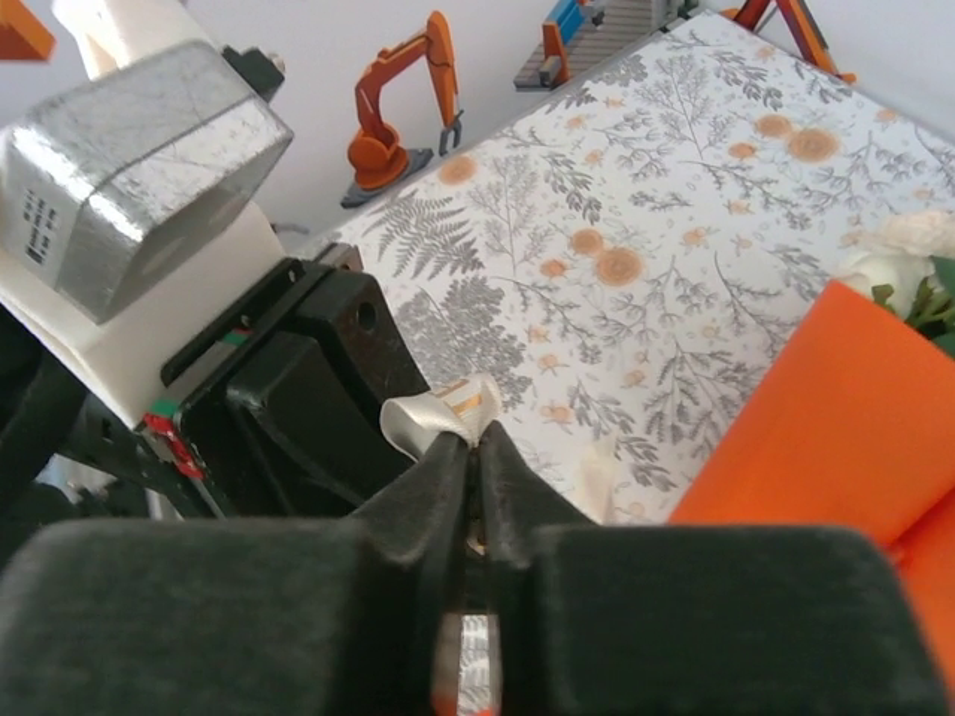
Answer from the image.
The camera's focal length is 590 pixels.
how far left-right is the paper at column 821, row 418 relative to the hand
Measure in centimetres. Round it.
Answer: Right: 18 centimetres.
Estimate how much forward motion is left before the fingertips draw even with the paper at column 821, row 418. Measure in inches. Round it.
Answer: 4 inches.
